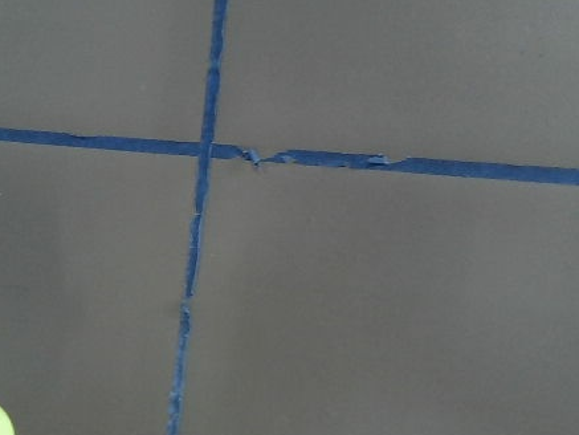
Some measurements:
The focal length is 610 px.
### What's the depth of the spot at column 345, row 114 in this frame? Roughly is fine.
0.41 metres

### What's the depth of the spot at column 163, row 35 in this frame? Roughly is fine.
0.45 metres

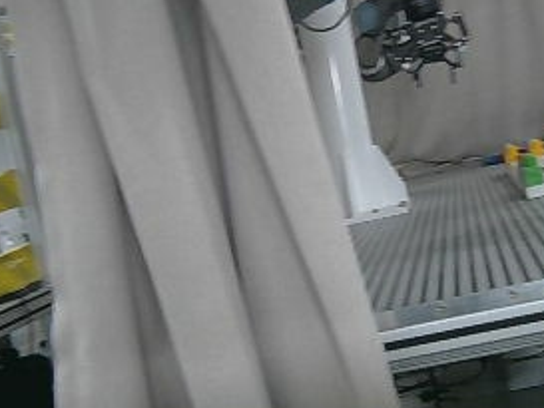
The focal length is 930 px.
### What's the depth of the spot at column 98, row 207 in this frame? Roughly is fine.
1.00 metres

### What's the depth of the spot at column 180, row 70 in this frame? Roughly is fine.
0.99 metres

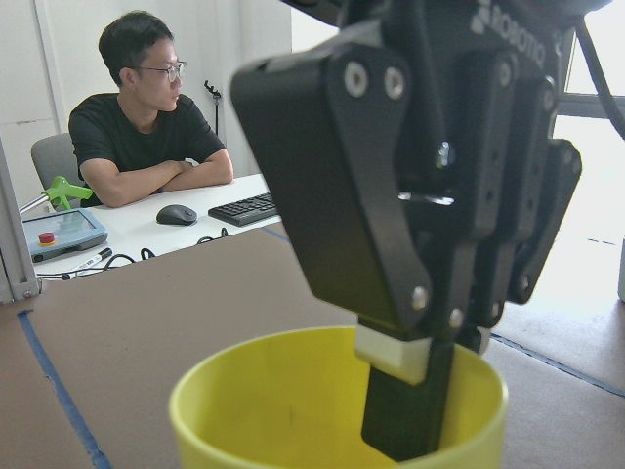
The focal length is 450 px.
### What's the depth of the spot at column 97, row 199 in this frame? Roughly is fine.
1.31 metres

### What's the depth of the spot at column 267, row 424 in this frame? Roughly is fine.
0.15 metres

